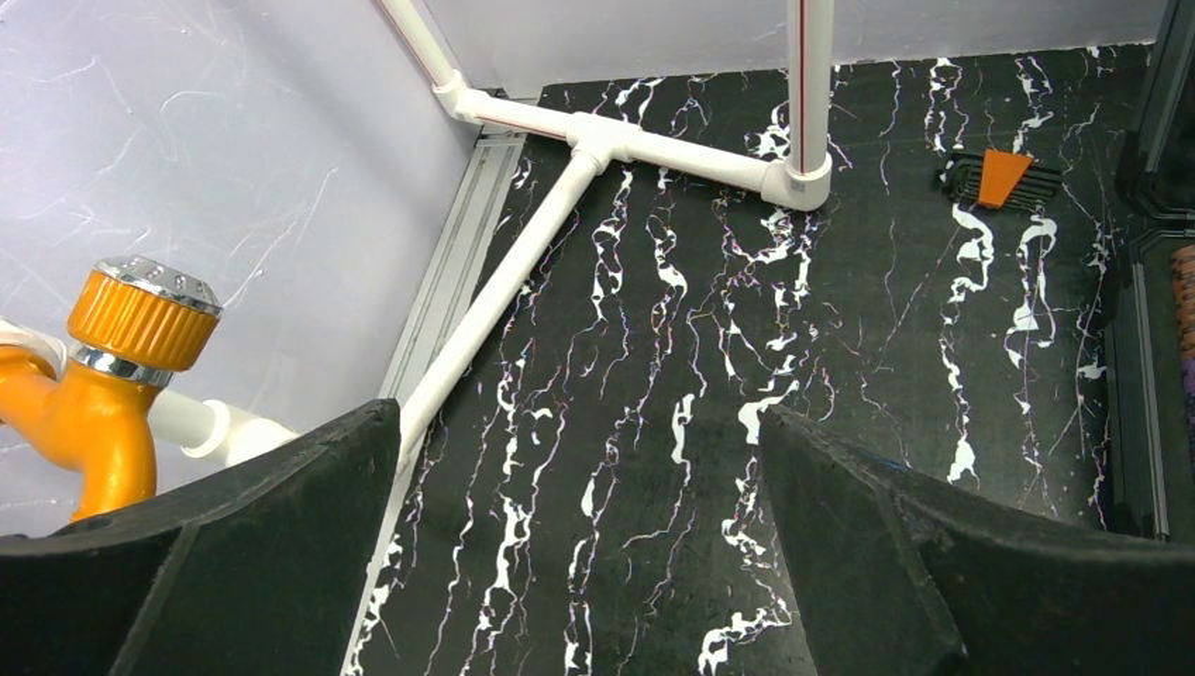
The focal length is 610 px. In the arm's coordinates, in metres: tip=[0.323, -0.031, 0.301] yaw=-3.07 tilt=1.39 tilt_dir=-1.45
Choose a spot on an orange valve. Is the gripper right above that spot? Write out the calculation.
Orange valve: pixel (143, 320)
Where the gripper would land: (700, 579)
Offset right in the image ≈ -0.134 m
Offset up in the image ≈ 0.039 m
Image right, in the arm's axes = (cos(yaw), sin(yaw)) = (cos(-3.07), sin(-3.07)) = (-0.997, -0.072)
Image up, in the arm's axes = (-sin(yaw), cos(yaw)) = (0.072, -0.997)
Move = offset right × image right + offset up × image up = -0.134 × (-0.997, -0.072) + 0.039 × (0.072, -0.997) = (0.136, -0.029) m
New position = tip + move = (0.323, -0.031) + (0.136, -0.029) = (0.459, -0.060) m
Distance to move = √(0.136² + (-0.029)²) = 0.139 m
Lined up (within 0.02 m)? 0.139 ≥ 0.02, so no
